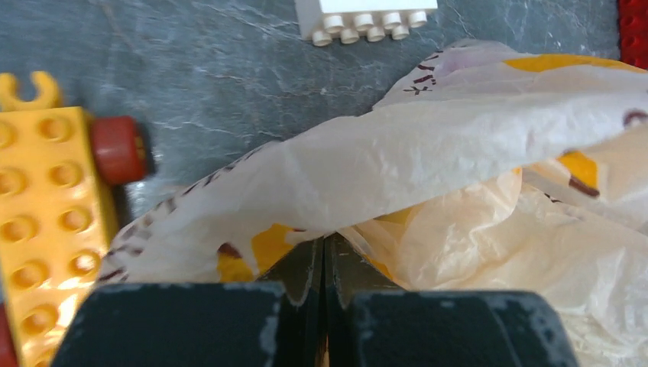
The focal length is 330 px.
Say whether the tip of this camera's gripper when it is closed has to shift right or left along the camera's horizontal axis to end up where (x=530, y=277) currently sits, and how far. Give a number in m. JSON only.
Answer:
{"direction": "right", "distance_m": 0.085}

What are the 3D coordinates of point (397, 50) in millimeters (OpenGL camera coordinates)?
(40, 79, -193)

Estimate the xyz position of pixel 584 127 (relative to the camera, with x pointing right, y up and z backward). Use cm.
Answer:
(9.2, 2.1, -11.8)

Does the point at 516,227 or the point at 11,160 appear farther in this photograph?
the point at 516,227

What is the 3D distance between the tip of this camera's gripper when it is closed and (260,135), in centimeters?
5.6

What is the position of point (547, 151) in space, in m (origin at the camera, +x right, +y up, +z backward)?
(0.078, 0.012, -0.117)

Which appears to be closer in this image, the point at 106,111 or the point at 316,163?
the point at 316,163

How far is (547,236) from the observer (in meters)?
0.137

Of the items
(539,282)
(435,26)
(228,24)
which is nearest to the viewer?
(539,282)

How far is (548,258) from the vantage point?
135mm

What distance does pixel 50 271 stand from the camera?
0.112 metres

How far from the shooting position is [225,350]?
0.097 feet

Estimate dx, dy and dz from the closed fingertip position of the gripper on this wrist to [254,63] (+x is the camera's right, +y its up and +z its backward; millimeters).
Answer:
(-35, 78, -14)

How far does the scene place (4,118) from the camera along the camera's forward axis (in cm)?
10.9

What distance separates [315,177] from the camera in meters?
0.107

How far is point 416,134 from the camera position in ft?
0.362

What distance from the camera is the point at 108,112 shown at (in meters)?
0.142

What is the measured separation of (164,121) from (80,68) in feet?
0.124

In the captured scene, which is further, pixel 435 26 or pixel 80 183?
pixel 435 26

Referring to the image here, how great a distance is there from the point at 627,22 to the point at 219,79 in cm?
31.5

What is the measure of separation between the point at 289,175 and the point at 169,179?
2.95 inches

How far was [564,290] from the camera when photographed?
0.135m

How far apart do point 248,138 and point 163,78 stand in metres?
0.046

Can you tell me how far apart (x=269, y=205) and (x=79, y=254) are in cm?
7.1

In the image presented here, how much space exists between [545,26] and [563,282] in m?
0.195

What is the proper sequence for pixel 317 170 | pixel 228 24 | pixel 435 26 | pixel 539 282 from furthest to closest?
pixel 435 26
pixel 228 24
pixel 539 282
pixel 317 170

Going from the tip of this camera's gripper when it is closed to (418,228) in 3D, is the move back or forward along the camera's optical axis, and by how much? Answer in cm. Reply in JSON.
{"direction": "back", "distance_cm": 2.3}
